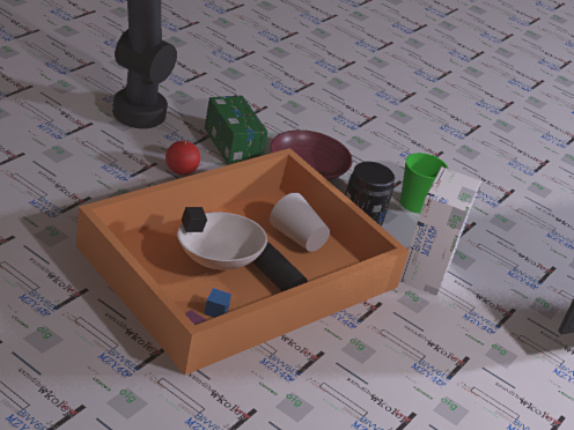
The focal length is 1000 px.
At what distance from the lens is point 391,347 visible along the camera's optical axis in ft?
4.779

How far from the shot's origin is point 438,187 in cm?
150.9

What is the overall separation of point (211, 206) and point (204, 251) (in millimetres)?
132

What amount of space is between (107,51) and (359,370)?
927 millimetres

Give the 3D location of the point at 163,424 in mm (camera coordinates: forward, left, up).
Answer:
(1262, 156, -266)

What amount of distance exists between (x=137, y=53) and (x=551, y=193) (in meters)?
0.805

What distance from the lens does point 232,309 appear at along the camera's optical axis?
1.454 metres

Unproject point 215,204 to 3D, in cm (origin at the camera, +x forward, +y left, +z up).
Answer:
(163.5, 11.6, 1.8)

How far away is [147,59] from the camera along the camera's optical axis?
5.616 ft

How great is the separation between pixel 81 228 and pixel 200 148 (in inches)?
14.47

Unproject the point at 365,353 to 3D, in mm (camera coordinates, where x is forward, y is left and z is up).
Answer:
(1436, -112, -199)

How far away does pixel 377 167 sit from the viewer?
1.657 meters

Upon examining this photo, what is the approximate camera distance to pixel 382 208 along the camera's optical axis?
5.405 feet

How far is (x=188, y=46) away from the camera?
6.804ft

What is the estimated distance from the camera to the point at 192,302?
1.450 m

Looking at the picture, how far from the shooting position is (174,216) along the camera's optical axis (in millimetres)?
1588
